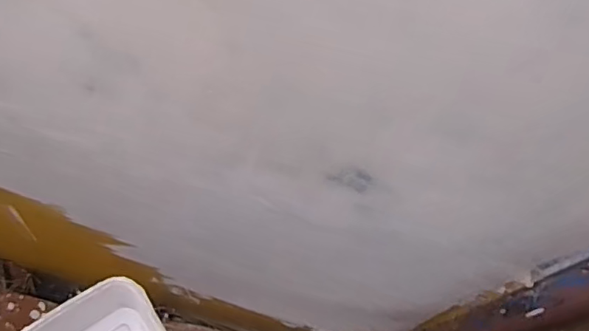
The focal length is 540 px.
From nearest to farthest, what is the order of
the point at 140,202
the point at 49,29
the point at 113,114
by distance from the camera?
the point at 49,29 < the point at 113,114 < the point at 140,202

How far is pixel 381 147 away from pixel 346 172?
0.073 metres

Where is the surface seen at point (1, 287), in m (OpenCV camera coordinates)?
(-0.759, 0.321, 1.281)

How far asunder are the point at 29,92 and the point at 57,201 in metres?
0.346

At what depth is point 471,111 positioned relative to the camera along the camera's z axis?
1.705ft

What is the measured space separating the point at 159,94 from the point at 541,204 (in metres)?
0.432

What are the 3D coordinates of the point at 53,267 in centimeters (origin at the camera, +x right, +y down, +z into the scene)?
(-57.0, 24.3, 119.6)

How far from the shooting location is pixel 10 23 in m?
0.486

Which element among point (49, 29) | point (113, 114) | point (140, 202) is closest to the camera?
point (49, 29)

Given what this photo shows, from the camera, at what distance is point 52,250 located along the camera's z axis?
1149 mm

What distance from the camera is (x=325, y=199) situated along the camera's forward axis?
71.8cm

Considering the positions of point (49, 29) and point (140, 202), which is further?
point (140, 202)

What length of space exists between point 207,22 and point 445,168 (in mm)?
309

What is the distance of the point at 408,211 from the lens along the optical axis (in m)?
0.715

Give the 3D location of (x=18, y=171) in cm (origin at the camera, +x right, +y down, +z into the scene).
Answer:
(-43.6, 1.0, 78.9)

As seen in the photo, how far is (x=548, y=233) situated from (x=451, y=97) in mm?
314

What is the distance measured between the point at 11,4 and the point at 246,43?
22.6 centimetres

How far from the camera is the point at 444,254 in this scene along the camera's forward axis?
82.9 centimetres

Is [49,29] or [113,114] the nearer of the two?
[49,29]

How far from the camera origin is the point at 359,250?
0.869m

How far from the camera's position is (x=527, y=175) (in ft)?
2.017

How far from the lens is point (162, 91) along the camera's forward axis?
556 millimetres
